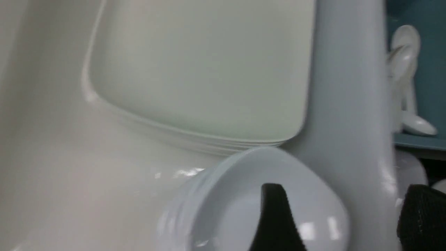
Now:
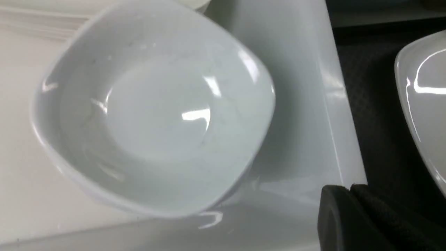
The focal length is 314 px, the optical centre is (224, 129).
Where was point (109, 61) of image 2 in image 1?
[237, 186]
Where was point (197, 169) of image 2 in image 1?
out of view
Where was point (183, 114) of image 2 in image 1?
hidden
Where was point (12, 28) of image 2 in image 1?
[129, 125]
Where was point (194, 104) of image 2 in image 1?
hidden
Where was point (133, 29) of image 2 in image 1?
[260, 166]
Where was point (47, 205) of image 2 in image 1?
out of view
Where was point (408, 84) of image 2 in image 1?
hidden
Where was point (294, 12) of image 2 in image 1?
[376, 166]
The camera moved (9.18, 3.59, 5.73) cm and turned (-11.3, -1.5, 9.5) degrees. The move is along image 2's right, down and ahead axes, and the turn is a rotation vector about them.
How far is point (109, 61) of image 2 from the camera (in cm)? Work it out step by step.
Same point in image 1: (237, 186)
Lens distortion: small
Corrected for the turn = (237, 186) rotated by (11.3, 1.5, -9.5) degrees = (249, 120)
Shift in x = 249 − 109 = 140 px
Pixels from centre = 249 − 224 = 25 px
Depth = (focal length × move right − pixels from centre × move ahead) ÷ shift = (314 × 9.18 − 25 × 5.73) ÷ 140 = (2882.52 − 143.25) ÷ 140 = 2739.27 ÷ 140 = 19.6 cm
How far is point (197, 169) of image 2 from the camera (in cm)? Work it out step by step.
Same point in image 1: out of view, so can't triangulate
Estimated depth ≈ 20.2 cm
